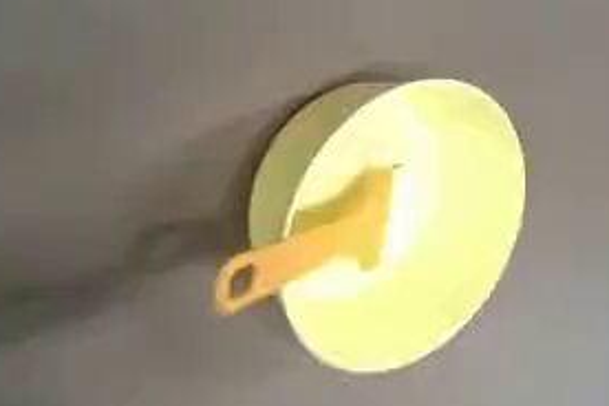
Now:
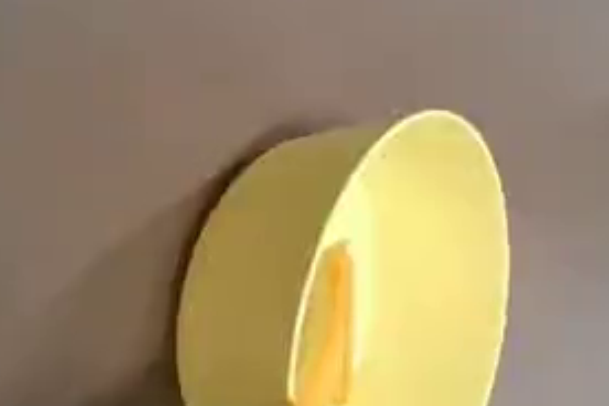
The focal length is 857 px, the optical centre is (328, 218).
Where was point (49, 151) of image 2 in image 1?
[185, 65]
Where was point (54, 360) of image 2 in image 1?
[168, 188]
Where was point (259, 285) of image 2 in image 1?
[292, 172]
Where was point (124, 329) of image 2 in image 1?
[218, 182]
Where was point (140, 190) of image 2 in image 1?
[243, 99]
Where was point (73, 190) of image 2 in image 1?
[197, 91]
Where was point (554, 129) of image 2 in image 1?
out of view
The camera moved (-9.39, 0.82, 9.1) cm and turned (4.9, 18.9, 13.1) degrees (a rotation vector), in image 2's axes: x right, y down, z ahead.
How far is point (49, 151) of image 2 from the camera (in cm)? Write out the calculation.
Match in image 1: (185, 65)
Lens distortion: small
Without the rotation = (185, 65) rotated by (-4.9, -18.9, -13.1) degrees = (-157, 201)
Parallax in x = -157 - 49 = -206 px
Pixels from centre = -157 - 328 = -485 px
Depth = (focal length × move right - pixels from centre × move ahead) / parallax = (857 × (-9.39) - (-485) × 9.1) / (-206) = (-8047.23 - (-4413.5)) / (-206) = -3633.73 / (-206) = 17.6 cm
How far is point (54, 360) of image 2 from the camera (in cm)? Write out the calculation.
Match in image 1: (168, 188)
Lens distortion: small
Without the rotation = (168, 188) rotated by (-4.9, -18.9, -13.1) degrees = (-149, 340)
Parallax in x = -149 - 54 = -203 px
Pixels from centre = -149 - 328 = -477 px
Depth = (focal length × move right - pixels from centre × move ahead) / parallax = (857 × (-9.39) - (-477) × 9.1) / (-203) = (-8047.23 - (-4340.7)) / (-203) = -3706.53 / (-203) = 18.3 cm
